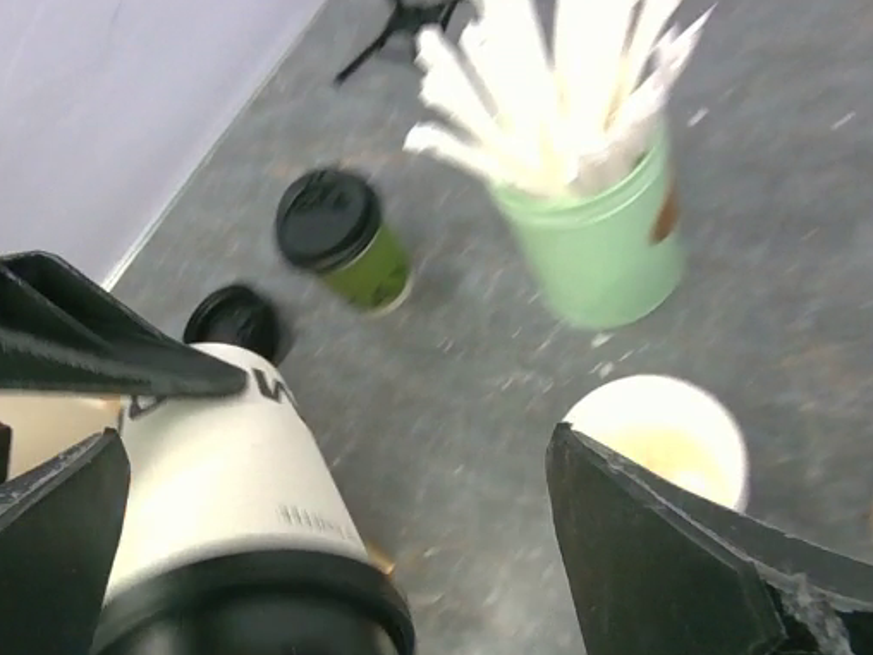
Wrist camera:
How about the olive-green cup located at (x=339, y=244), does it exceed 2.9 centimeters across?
Yes.
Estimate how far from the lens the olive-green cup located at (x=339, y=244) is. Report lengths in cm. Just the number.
54.5
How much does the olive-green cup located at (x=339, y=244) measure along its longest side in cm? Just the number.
12.8
